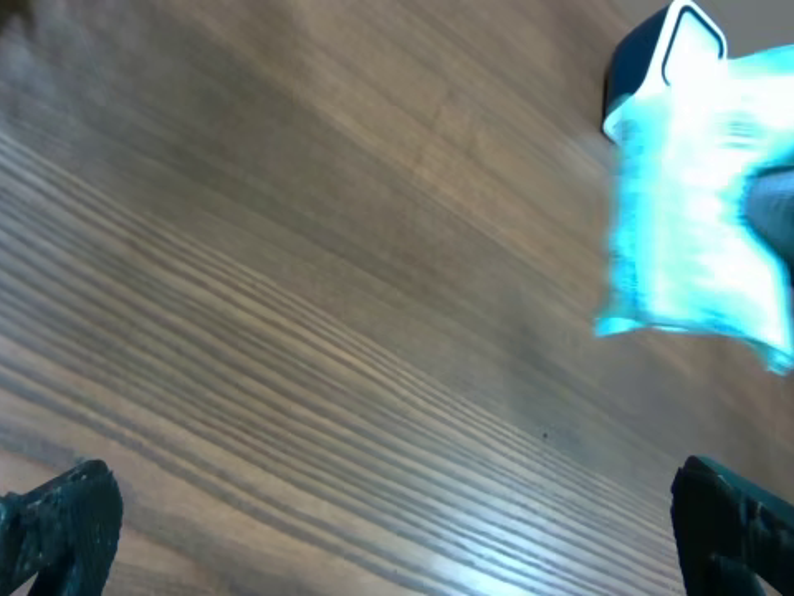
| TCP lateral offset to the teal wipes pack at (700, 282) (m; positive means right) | 0.118 |
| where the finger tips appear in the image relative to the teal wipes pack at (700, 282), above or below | below |
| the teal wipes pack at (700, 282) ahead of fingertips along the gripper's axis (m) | 0.120 |
